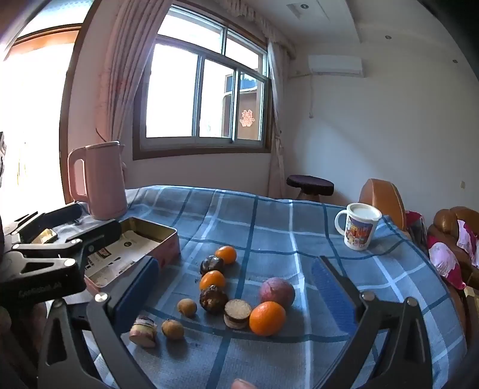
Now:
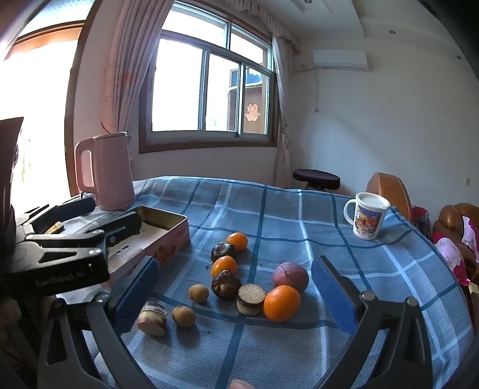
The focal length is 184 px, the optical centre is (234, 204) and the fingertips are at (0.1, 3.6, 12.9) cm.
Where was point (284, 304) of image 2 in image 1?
[269, 320]
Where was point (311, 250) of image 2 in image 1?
[300, 263]
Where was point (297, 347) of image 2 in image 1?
[281, 361]
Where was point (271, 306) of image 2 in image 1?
[256, 322]
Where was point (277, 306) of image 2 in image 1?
[262, 322]
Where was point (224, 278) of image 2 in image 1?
[211, 293]
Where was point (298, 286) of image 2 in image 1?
[283, 302]
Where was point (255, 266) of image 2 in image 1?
[244, 279]
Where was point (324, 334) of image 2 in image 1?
[308, 349]
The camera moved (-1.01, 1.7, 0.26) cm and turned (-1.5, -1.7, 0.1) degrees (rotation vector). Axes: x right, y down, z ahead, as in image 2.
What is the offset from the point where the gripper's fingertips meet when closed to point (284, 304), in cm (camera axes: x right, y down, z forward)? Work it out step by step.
Same point in image 1: (269, 320)
Lens distortion: too large to triangulate
Depth by eye ≈ 17.5 cm
Right of the camera ≈ 5.6 cm
Down from the camera ≈ 10.9 cm
Offset = (right, down, depth) − fingertips = (5.6, 10.9, 17.5) − (0.1, 3.6, 12.9) = (5.5, 7.3, 4.6) cm
Between the fingers? no
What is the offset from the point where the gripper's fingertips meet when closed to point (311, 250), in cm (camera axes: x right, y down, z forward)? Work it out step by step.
Same point in image 1: (300, 263)
Lens distortion: small
Corrected for the turn = (300, 263) rotated by (1.5, 1.7, -0.1) degrees = (306, 258)
Shift in y = 258 − 250 = 8 px, too small to triangulate
Depth by eye ≈ 32.0 cm
Right of the camera ≈ 14.7 cm
Down from the camera ≈ 8.6 cm
Offset = (right, down, depth) − fingertips = (14.7, 8.6, 32.0) − (0.1, 3.6, 12.9) = (14.6, 5.0, 19.1) cm
Between the fingers? no
